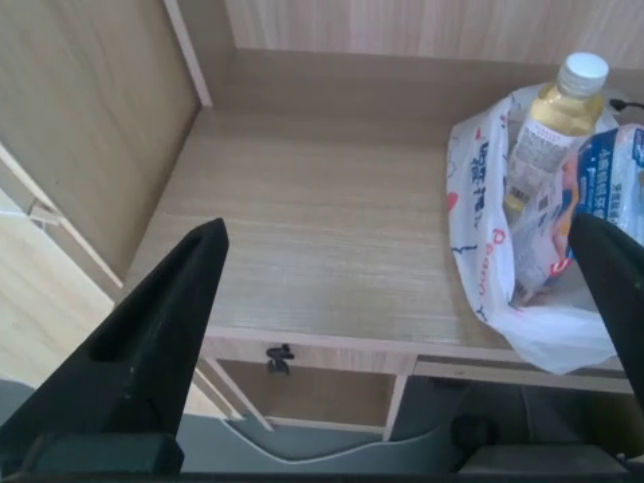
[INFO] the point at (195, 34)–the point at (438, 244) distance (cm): 40.2
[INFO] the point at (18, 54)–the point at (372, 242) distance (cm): 35.7
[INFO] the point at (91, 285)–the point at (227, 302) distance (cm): 16.4
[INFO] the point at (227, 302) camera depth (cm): 46.7
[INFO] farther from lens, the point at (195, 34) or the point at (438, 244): point at (195, 34)
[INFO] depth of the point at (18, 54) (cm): 36.9
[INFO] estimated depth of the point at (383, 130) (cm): 60.5
